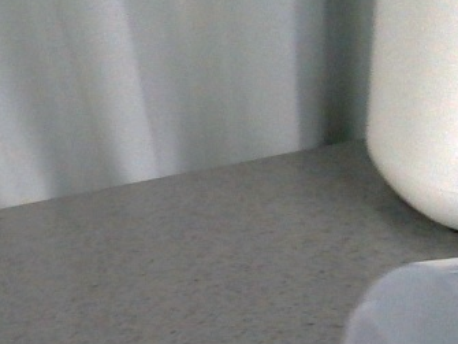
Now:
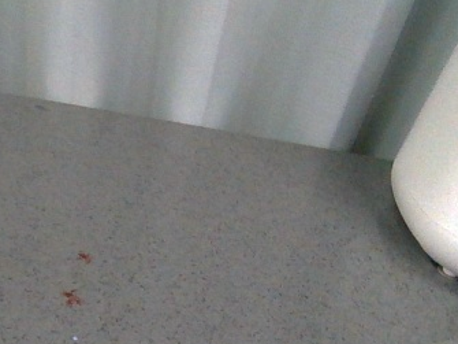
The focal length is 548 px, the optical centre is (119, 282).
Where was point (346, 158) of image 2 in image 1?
[320, 153]
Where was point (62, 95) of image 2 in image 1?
[11, 198]
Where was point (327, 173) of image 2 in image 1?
[304, 175]
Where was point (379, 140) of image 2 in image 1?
[349, 121]
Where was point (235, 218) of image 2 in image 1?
[212, 261]
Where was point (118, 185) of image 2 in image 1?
[79, 270]
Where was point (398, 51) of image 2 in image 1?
[328, 27]
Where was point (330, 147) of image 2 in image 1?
[300, 148]
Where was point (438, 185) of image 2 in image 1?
[417, 145]
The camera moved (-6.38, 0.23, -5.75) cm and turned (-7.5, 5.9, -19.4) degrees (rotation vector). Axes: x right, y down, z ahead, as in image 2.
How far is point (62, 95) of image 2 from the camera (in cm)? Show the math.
Same point in image 1: (11, 198)
Lens distortion: small
Without the rotation = (11, 198) rotated by (7.5, -5.9, 19.4) degrees = (-4, 78)
Parallax in x = -4 - 62 = -66 px
Pixels from centre = -4 - 119 = -123 px
Depth = (focal length * move right - pixels from centre * move ahead) / parallax = (548 * (-6.38) - (-123) * (-5.75)) / (-66) = (-3496.24 - 707.25) / (-66) = -4203.49 / (-66) = 63.7 cm
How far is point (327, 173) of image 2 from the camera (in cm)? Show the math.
Same point in image 1: (304, 175)
Lens distortion: small
Without the rotation = (304, 175) rotated by (7.5, -5.9, 19.4) degrees = (285, 163)
Parallax in x = 285 - 327 = -42 px
Pixels from centre = 285 - 119 = 166 px
Depth = (focal length * move right - pixels from centre * move ahead) / parallax = (548 * (-6.38) - 166 * (-5.75)) / (-42) = (-3496.24 - (-954.5)) / (-42) = -2541.74 / (-42) = 60.5 cm
